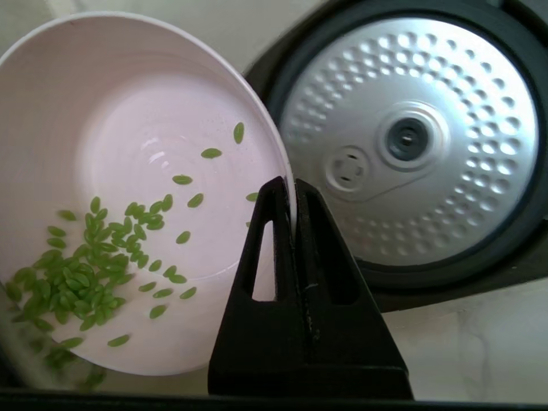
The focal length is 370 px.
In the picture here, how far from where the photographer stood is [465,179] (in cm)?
29.0

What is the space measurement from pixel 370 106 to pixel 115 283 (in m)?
0.24

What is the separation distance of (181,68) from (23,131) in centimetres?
7.0

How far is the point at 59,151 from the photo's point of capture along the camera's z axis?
159mm

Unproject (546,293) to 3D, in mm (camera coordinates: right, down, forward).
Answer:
(304, 99, 424)

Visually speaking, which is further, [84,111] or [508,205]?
[508,205]

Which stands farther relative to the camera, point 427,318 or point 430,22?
point 427,318

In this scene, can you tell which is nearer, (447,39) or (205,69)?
(205,69)

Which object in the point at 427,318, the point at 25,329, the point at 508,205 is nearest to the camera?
the point at 25,329

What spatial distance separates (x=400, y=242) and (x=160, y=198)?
0.22 metres

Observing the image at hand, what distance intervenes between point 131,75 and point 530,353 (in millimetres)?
514

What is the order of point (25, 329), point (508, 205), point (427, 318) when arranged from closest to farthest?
1. point (25, 329)
2. point (508, 205)
3. point (427, 318)

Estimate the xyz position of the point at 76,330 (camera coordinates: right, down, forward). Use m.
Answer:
(-0.082, 0.052, 0.149)

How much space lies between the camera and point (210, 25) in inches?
17.76

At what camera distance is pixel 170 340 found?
15.5 centimetres

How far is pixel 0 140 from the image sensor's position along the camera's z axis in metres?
0.14

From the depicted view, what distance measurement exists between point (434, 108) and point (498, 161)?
2.40 inches

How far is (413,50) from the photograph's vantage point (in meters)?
0.29

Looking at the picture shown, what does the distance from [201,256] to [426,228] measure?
20.6 cm

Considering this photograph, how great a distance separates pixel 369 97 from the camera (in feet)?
1.01

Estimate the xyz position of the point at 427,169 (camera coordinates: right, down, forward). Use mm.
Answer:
(122, -28, 299)

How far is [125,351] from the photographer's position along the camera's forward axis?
0.488 feet

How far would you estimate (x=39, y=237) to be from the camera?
154mm
